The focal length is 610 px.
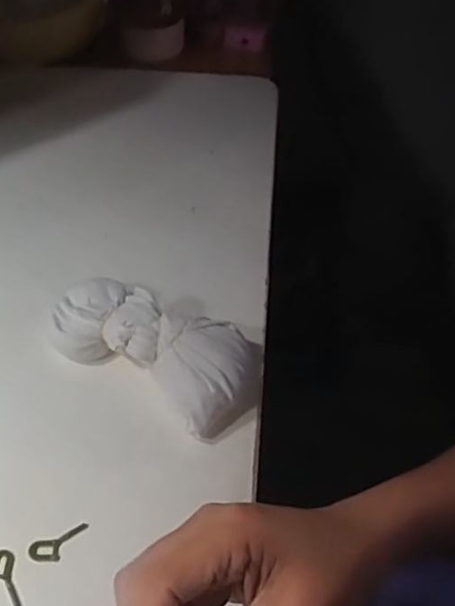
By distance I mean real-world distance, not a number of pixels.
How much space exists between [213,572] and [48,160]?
21.08 inches

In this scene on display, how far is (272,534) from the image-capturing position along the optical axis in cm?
25.2

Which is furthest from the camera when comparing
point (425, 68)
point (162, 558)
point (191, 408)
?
point (425, 68)

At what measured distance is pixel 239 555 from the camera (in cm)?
23.9

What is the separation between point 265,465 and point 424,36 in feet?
2.914

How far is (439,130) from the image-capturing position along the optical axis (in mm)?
1019

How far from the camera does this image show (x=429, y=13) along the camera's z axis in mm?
1181

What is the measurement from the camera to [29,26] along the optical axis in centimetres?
72.9

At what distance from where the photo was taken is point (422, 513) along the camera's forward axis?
306 mm

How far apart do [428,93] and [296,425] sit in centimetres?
70.9

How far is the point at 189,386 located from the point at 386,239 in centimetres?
88.4

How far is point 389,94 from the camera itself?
0.957 meters

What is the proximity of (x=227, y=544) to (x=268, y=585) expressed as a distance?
1.05 inches

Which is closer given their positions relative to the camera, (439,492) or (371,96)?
(439,492)

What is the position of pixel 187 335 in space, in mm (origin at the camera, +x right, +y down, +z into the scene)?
(-28, 23, 410)

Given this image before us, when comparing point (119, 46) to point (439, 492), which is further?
point (119, 46)

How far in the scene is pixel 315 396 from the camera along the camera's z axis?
1.341 meters

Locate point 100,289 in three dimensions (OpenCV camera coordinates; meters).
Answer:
(-0.097, -0.009, 0.454)

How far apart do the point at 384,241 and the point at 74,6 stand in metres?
0.718

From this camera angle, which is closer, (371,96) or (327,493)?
(371,96)

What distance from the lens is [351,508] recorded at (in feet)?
0.947

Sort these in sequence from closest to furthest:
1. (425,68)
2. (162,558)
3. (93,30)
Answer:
1. (162,558)
2. (93,30)
3. (425,68)

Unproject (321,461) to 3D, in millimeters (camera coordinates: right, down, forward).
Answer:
(208, 357, 1368)
